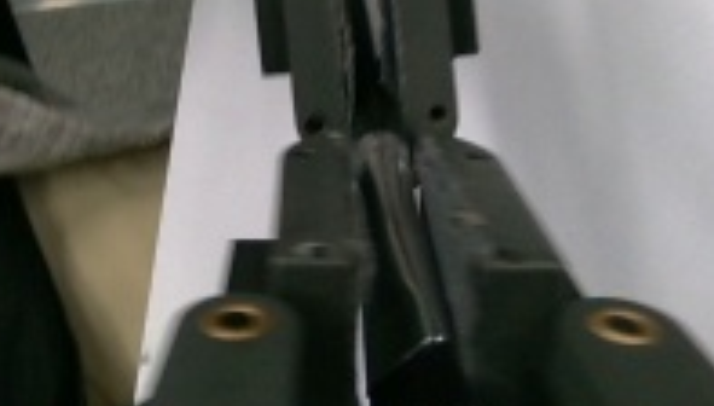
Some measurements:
If I'm looking through this camera, how far away is the spot at (541, 386), in cm?

Looks like 7 cm.

How far off is the spot at (146, 27) from whoever took this picture, in cm?

Estimated at 113 cm.

Which of the spot at (353, 143) and the spot at (556, 353) is the camera farther from?

It would be the spot at (353, 143).

Need depth of the spot at (135, 251) from the camera. [cm]

Maybe 32 cm.

Along the viewing direction, how far away is the spot at (385, 259), in cm?

Somewhere near 9 cm.

How far into the scene is the spot at (483, 45), counting from the camera, in cm?

26 cm.

